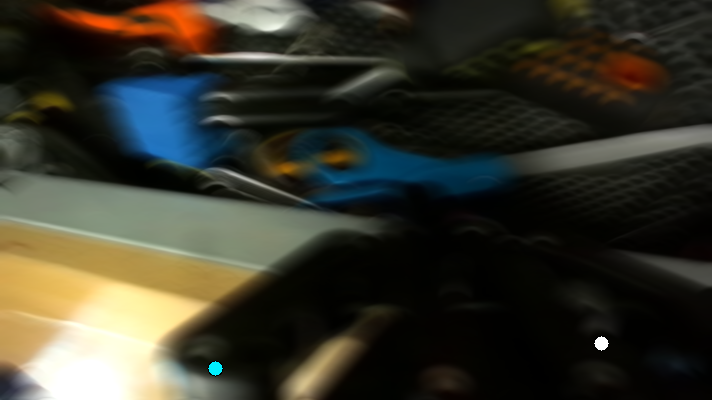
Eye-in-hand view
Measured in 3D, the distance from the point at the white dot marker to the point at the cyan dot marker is 2.7 in.
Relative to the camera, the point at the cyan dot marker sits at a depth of 2.9 in.
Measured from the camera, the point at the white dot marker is 2.9 in away.
